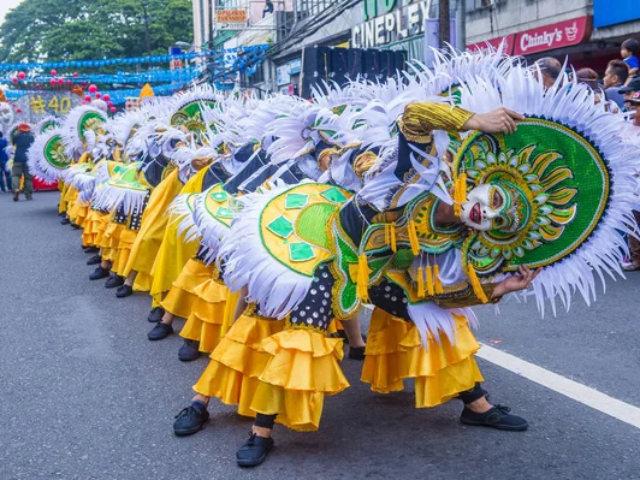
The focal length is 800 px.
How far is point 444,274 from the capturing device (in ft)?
10.4

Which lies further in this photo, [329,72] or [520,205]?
[329,72]

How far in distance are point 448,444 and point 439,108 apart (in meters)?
1.47

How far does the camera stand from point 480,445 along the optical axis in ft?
10.9

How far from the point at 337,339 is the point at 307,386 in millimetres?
244

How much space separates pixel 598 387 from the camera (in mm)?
3980

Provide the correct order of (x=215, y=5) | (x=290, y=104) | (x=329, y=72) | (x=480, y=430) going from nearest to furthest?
1. (x=480, y=430)
2. (x=290, y=104)
3. (x=329, y=72)
4. (x=215, y=5)

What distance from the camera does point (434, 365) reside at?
3.33m

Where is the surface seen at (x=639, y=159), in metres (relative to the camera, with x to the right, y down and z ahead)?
(1.14, -0.29, 2.85)

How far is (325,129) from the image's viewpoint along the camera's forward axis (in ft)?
12.8

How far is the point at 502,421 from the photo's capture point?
3.49m

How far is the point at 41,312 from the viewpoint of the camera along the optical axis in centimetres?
641

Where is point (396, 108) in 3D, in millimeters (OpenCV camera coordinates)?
(293, -503, 3060)

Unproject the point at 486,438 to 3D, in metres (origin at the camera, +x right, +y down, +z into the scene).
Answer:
(0.71, 0.85, 3.41)

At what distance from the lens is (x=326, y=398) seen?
400 centimetres

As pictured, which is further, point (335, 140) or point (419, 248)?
point (335, 140)

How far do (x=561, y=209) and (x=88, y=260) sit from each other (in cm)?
686

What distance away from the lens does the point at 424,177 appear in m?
2.87

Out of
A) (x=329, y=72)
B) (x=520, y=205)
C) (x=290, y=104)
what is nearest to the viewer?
(x=520, y=205)

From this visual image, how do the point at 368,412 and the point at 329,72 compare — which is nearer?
the point at 368,412

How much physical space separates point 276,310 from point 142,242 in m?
3.17

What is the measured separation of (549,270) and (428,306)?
1.68 ft

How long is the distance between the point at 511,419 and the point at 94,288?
4888mm
